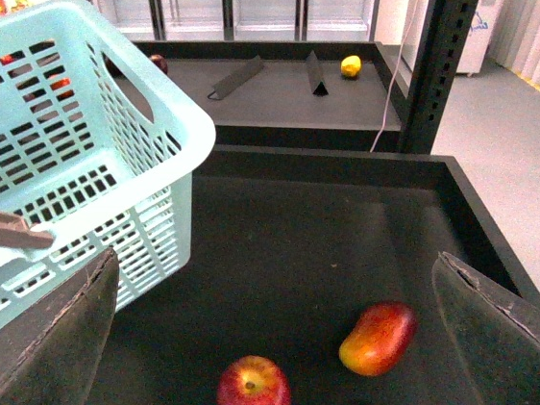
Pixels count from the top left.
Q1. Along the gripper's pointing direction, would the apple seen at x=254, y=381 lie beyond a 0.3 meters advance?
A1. Nope.

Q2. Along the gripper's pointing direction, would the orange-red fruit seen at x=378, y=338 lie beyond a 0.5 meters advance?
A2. Nope.

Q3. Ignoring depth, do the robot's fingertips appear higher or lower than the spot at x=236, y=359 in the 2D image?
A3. The robot's fingertips are higher in the 2D image.

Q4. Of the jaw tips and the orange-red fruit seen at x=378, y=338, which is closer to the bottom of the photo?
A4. The orange-red fruit seen at x=378, y=338 is closer to the bottom edge than the jaw tips.

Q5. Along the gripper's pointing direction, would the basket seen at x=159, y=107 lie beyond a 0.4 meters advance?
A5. Nope.

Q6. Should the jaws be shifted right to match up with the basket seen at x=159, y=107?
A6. Nope.

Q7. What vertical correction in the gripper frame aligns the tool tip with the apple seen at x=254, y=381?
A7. The up/down move of the end effector in its own frame that lines it up with the apple seen at x=254, y=381 is 0.327 meters down.

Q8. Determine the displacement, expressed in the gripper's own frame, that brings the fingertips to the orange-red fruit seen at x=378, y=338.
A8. Move 0.151 meters right, 0.322 meters down and 0.222 meters forward.

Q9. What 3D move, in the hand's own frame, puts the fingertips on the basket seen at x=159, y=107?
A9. In the end effector's own frame, reaching the basket seen at x=159, y=107 takes a move of 0.075 meters left, 0.031 meters down and 0.208 meters forward.

